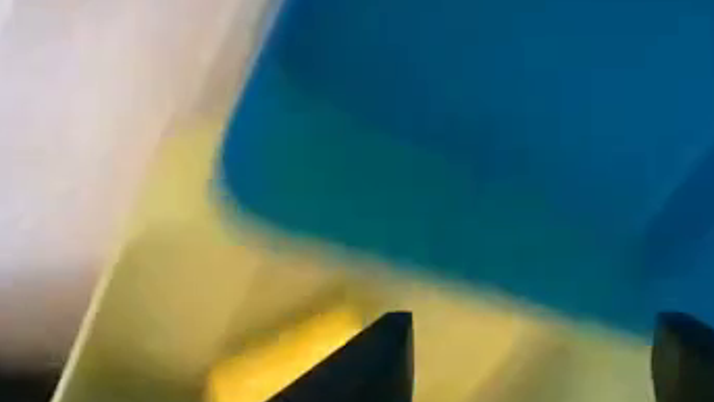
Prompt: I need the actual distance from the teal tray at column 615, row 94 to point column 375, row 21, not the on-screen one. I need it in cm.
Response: 9 cm

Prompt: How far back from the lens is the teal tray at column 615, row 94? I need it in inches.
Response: 9 in

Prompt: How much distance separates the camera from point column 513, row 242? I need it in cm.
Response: 23 cm

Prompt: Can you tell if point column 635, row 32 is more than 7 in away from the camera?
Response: Yes

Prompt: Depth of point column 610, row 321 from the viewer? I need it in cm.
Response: 22 cm

